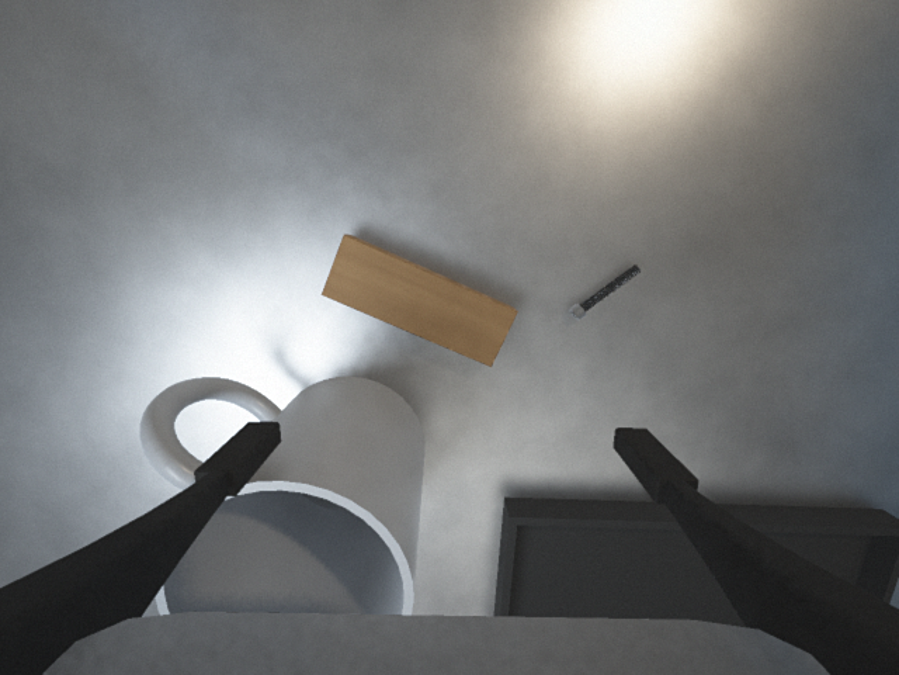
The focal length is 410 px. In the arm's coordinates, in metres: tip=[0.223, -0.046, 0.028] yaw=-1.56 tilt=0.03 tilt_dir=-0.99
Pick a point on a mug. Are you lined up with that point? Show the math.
Mug: pixel (301, 533)
Going straight down, the gripper lands at: (444, 363)
Gap right in the image ≈ -0.069 m
Gap up in the image ≈ -0.079 m
Image right, in the arm's axes = (cos(yaw), sin(yaw)) = (cos(-1.56), sin(-1.56)) = (0.011, -1.000)
Image up, in the arm's axes = (-sin(yaw), cos(yaw)) = (1.000, 0.011)
Move = gap right × image right + gap up × image up = -0.069 × (0.011, -1.000) + (-0.079) × (1.000, 0.011) = (-0.080, 0.068) m
Target = tip + move = (0.223, -0.046) + (-0.080, 0.068) = (0.143, 0.022) m
Distance to move = √((-0.080)² + 0.068²) = 0.105 m
Lined up (within 0.02 m)? 0.105 ≥ 0.02, so no
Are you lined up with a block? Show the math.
Block: pixel (417, 300)
Going straight down, the gripper lands at: (444, 363)
Gap right in the image ≈ -0.014 m
Gap up in the image ≈ 0.034 m
Image right, in the arm's axes = (cos(yaw), sin(yaw)) = (cos(-1.56), sin(-1.56)) = (0.011, -1.000)
Image up, in the arm's axes = (-sin(yaw), cos(yaw)) = (1.000, 0.011)
Move = gap right × image right + gap up × image up = -0.014 × (0.011, -1.000) + 0.034 × (1.000, 0.011) = (0.034, 0.014) m
Target = tip + move = (0.223, -0.046) + (0.034, 0.014) = (0.257, -0.032) m
Distance to move = √(0.034² + 0.014²) = 0.037 m
Lined up (within 0.02 m)? 0.037 ≥ 0.02, so no
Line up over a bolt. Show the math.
Bolt: pixel (604, 291)
Going straight down, the gripper lands at: (444, 363)
Gap right in the image ≈ 0.075 m
Gap up in the image ≈ 0.038 m
Image right, in the arm's axes = (cos(yaw), sin(yaw)) = (cos(-1.56), sin(-1.56)) = (0.011, -1.000)
Image up, in the arm's axes = (-sin(yaw), cos(yaw)) = (1.000, 0.011)
Move = gap right × image right + gap up × image up = 0.075 × (0.011, -1.000) + 0.038 × (1.000, 0.011) = (0.039, -0.075) m
Target = tip + move = (0.223, -0.046) + (0.039, -0.075) = (0.262, -0.121) m
Distance to move = √(0.039² + (-0.075)²) = 0.085 m
Lined up to begin with (within 0.02 m)? 0.085 ≥ 0.02, so no
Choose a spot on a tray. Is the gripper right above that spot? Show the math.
Tray: pixel (666, 558)
Going straight down, the gripper lands at: (444, 363)
Gap right in the image ≈ 0.129 m
Gap up in the image ≈ -0.114 m
Image right, in the arm's axes = (cos(yaw), sin(yaw)) = (cos(-1.56), sin(-1.56)) = (0.011, -1.000)
Image up, in the arm's axes = (-sin(yaw), cos(yaw)) = (1.000, 0.011)
Move = gap right × image right + gap up × image up = 0.129 × (0.011, -1.000) + (-0.114) × (1.000, 0.011) = (-0.113, -0.130) m
Target = tip + move = (0.223, -0.046) + (-0.113, -0.130) = (0.110, -0.176) m
Distance to move = √((-0.113)² + (-0.130)²) = 0.172 m
Lined up (within 0.02 m)? 0.172 ≥ 0.02, so no
